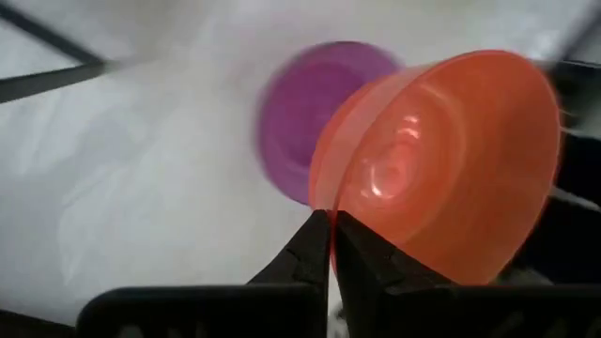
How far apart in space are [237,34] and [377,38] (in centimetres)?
11.4

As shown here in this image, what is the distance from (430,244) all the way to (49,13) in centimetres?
26.9

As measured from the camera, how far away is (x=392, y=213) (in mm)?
156

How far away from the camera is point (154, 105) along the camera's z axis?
9.02 inches

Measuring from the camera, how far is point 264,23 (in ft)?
0.738

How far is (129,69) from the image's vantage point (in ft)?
0.708

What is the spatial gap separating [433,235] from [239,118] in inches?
6.67

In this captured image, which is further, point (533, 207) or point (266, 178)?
point (266, 178)

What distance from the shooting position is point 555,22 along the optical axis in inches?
11.24

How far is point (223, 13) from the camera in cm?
21.6

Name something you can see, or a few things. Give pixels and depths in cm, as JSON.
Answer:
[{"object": "purple bowl", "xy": [305, 113], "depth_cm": 24.5}]

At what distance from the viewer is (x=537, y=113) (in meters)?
0.131

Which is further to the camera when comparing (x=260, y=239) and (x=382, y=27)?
(x=260, y=239)

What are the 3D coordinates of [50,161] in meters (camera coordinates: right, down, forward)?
(-0.191, -0.008, 0.227)

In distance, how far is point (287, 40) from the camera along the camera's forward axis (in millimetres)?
234

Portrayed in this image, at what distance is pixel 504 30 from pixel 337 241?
0.298m

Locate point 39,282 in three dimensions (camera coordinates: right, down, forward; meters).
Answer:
(-0.231, 0.096, 0.263)

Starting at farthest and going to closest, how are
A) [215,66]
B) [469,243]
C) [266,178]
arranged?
[266,178], [215,66], [469,243]
